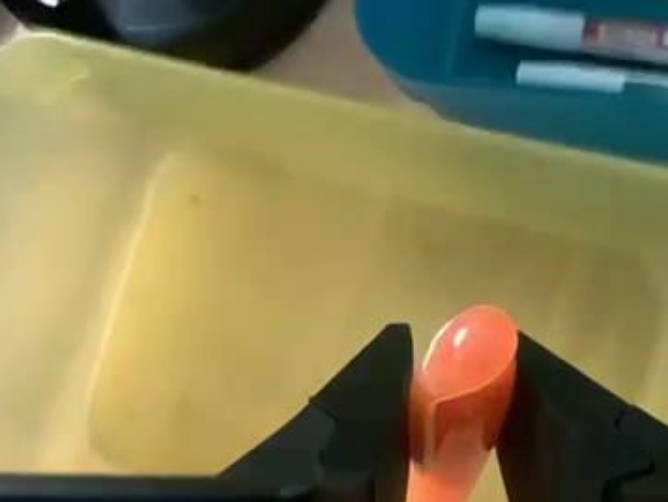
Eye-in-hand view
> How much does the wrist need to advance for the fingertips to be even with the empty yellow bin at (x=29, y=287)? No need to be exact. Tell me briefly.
70mm from the fingertips.
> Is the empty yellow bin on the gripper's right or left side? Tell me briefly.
Left for the empty yellow bin.
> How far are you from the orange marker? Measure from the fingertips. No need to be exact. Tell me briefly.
That's about 28mm.
